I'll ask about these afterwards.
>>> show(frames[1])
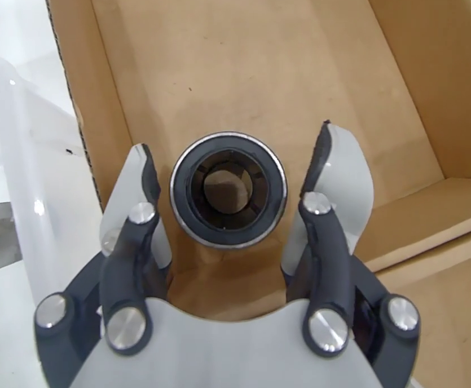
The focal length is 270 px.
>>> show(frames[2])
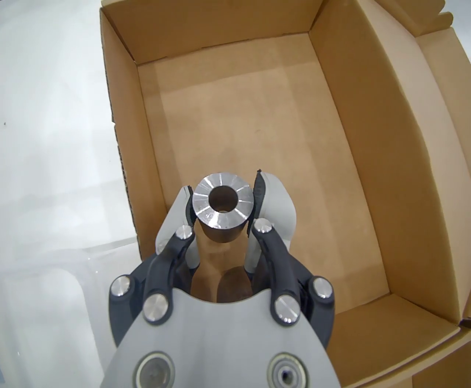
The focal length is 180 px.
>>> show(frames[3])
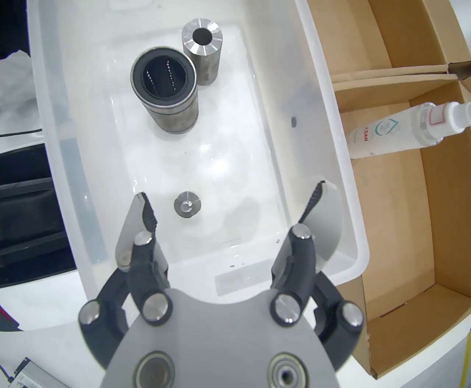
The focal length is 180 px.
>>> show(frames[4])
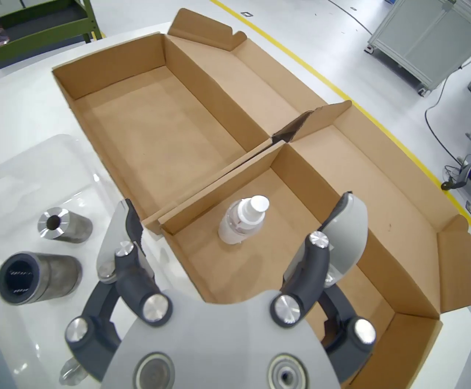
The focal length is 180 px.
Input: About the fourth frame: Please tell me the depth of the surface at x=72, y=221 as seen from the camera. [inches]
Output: 8.0 inches
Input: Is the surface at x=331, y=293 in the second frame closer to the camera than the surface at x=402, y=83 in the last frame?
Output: Yes
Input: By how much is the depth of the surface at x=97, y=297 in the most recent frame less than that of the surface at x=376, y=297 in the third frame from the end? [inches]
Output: 3.6 inches
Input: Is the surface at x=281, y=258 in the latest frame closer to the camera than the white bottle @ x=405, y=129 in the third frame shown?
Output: No
